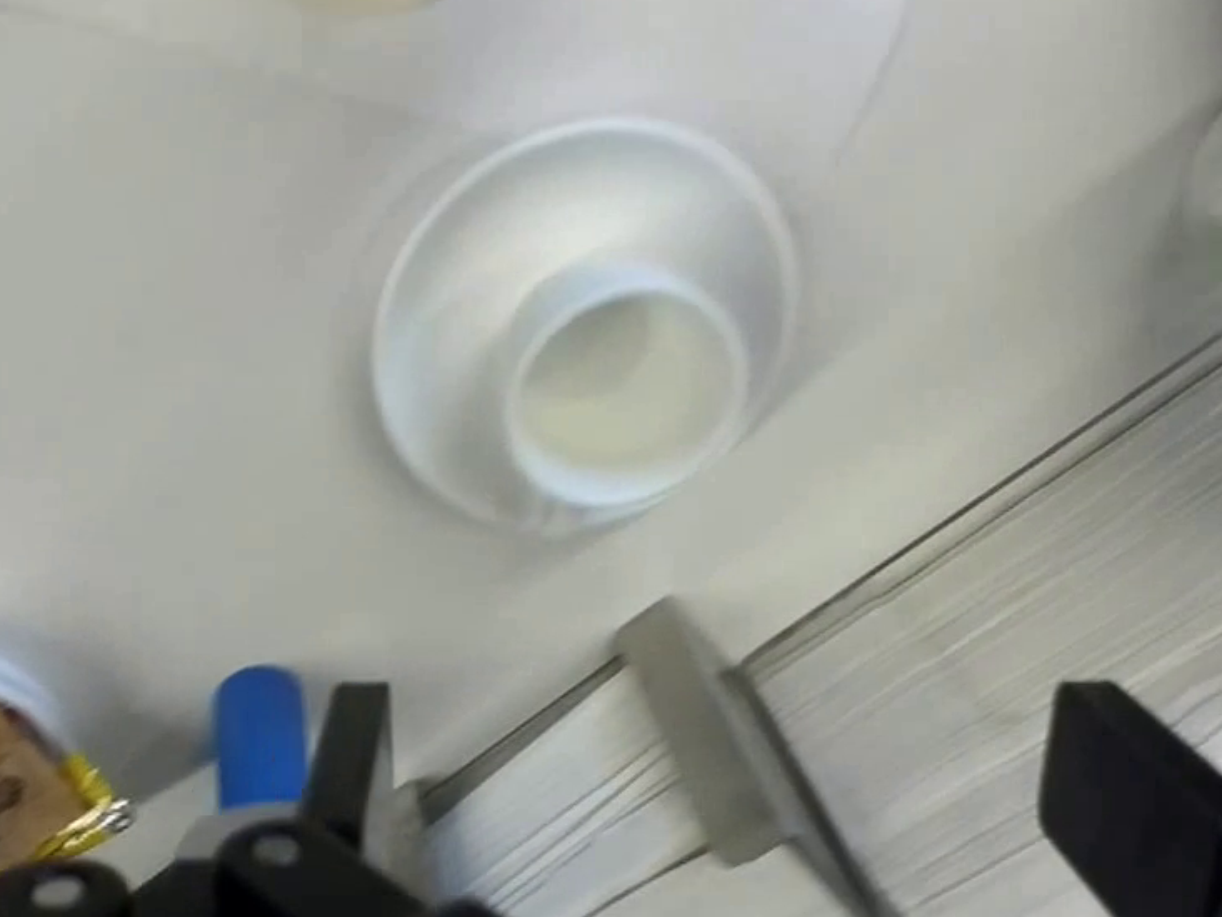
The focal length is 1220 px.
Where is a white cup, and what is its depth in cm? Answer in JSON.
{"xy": [626, 350], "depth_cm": 34.9}
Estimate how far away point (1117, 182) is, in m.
0.370
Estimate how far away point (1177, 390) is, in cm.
41.8
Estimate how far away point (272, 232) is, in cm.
32.1
